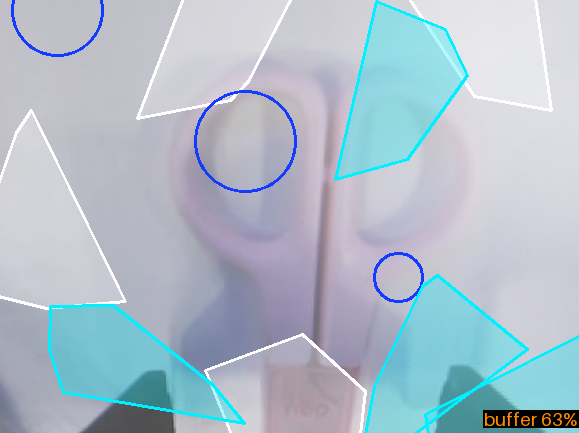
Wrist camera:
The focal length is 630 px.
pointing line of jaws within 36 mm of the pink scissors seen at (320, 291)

yes

